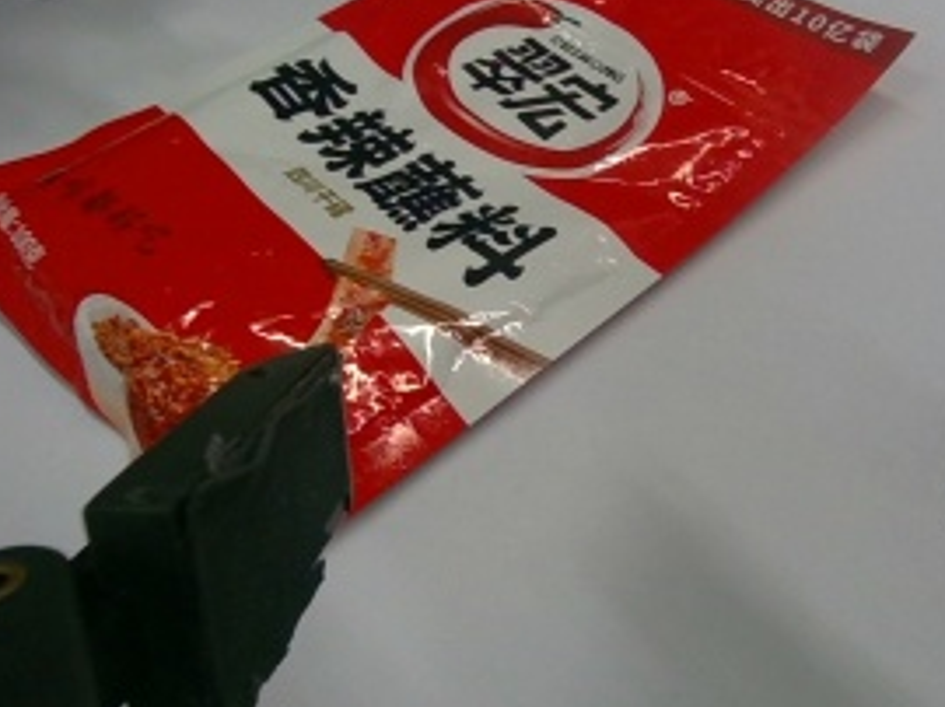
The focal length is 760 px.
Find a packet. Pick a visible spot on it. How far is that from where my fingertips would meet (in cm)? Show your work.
Where the fingertips would meet: at (646, 386), depth ≈ 11.2 cm
Packet: at (456, 166), depth ≈ 20.7 cm
Forward = object depth − fingertip depth = 20.7 − 11.2 = 9.5 cm
Right of the fingertips ≈ -4.4 cm
Down from the fingertips ≈ -5.4 cm
Distance = √(forward² + right² + down²) = √(9.5² + (-4.4)² + (-5.4)²) = 11.8 cm
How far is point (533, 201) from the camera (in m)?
0.197
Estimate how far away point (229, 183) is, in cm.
19.4
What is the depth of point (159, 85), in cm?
24.2
